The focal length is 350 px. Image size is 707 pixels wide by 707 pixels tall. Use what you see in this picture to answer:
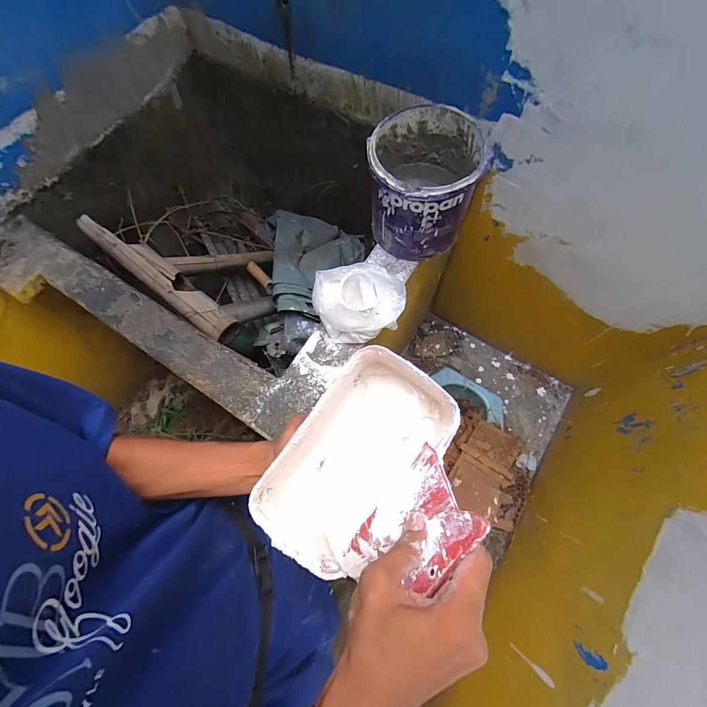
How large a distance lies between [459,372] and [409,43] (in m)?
1.033

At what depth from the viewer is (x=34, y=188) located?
0.787 meters

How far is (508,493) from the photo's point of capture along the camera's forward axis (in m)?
1.180

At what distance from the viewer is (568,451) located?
1.142 m

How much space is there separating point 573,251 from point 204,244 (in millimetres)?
1109

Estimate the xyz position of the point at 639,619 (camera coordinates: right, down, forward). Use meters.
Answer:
(0.478, 0.446, 0.583)

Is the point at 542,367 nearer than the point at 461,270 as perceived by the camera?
No

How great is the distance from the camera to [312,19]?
86.3 centimetres

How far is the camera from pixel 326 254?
1.099 meters

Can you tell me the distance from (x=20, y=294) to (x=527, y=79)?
107.2 centimetres

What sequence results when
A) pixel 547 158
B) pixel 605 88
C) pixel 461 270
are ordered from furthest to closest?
pixel 461 270, pixel 547 158, pixel 605 88

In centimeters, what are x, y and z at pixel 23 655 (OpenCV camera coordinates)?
(-18.0, 16.4, 18.9)

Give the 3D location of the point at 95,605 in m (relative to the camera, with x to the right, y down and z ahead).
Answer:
(-0.183, 0.179, 0.247)

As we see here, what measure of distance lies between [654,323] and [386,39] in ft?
3.356

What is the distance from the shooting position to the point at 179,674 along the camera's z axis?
263 millimetres

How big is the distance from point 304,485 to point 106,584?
6.74 inches

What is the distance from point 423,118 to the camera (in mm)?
597

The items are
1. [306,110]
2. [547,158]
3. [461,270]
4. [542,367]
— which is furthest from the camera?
[542,367]

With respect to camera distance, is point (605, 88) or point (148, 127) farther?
point (148, 127)

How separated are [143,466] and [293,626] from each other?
29.2 centimetres

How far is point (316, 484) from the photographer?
36.0 cm

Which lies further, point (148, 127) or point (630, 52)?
point (148, 127)

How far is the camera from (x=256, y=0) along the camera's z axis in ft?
2.587
